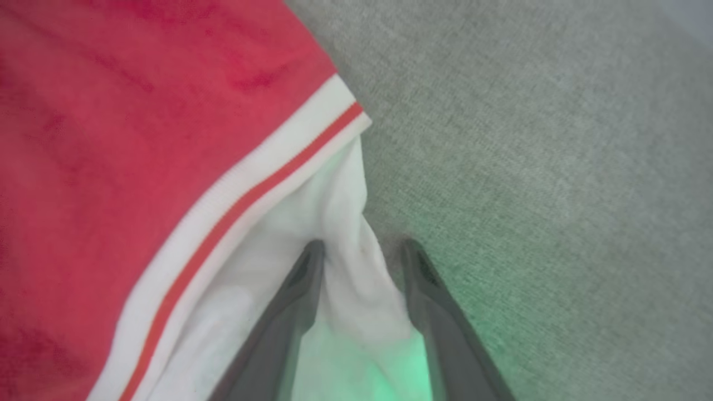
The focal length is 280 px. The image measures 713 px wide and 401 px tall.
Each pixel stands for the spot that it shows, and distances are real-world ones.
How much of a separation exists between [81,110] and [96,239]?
0.160ft

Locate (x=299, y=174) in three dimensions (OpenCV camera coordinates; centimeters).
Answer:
(-2.0, -0.9, 10.3)

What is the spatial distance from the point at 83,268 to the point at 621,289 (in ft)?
0.746

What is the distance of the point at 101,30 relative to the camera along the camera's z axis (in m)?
0.098

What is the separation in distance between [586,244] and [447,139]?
8.2 centimetres

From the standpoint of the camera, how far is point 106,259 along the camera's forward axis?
99mm

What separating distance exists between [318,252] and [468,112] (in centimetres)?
8.5

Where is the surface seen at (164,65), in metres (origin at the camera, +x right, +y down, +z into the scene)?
(-0.071, -0.049, 0.100)

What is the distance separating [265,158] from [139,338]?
0.258 ft

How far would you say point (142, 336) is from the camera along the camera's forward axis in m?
0.095

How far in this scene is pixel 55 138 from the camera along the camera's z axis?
0.098 metres

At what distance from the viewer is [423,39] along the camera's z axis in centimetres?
11.4

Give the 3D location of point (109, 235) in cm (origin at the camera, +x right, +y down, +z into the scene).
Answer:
(-9.1, 1.4, 9.9)

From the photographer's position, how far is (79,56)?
99 mm

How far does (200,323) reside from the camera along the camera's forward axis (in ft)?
0.338

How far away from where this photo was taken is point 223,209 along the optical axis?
0.317 feet

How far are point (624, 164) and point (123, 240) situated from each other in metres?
0.214

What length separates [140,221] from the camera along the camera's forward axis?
0.327 feet
